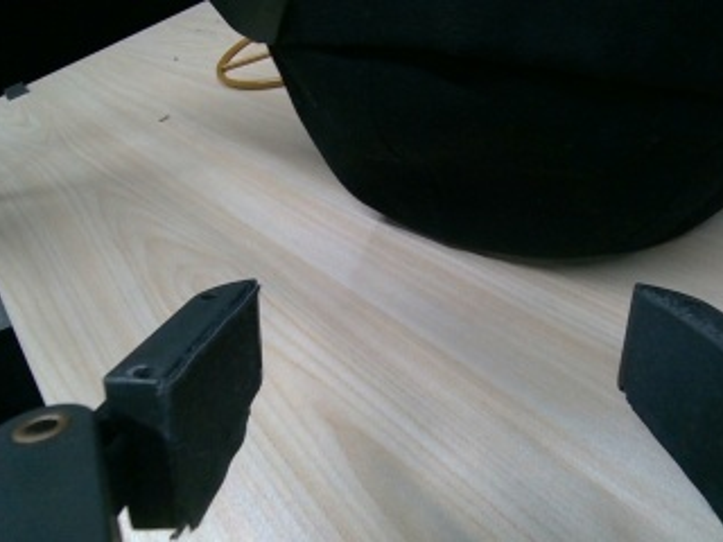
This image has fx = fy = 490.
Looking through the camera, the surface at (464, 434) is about 13.5 cm away.
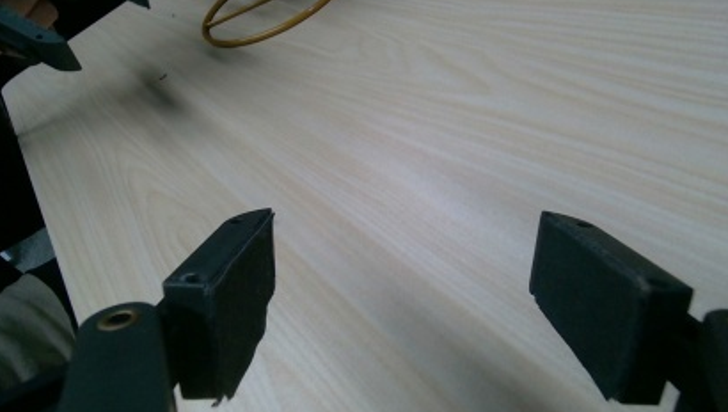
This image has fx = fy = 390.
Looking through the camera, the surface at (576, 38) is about 21.0 cm away.
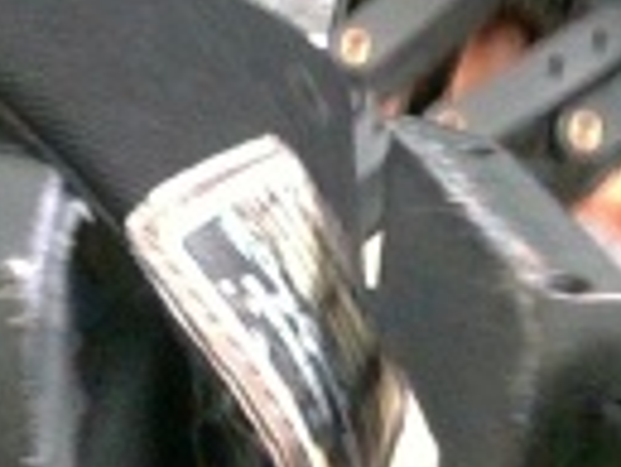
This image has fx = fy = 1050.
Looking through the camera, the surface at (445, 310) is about 9.3 cm away.
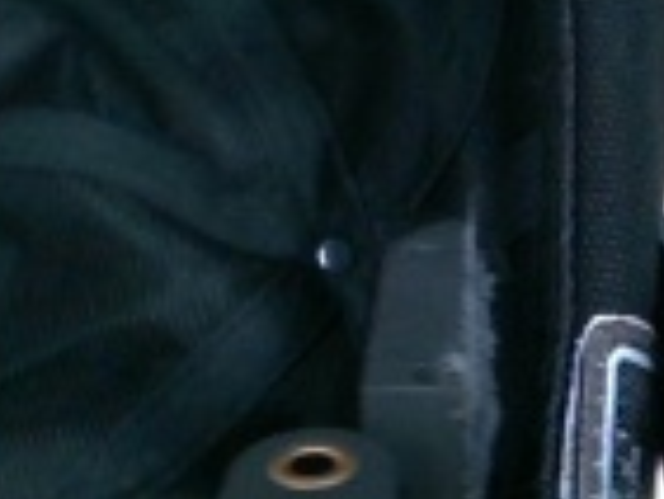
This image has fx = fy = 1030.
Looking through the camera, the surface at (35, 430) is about 20.5 cm away.
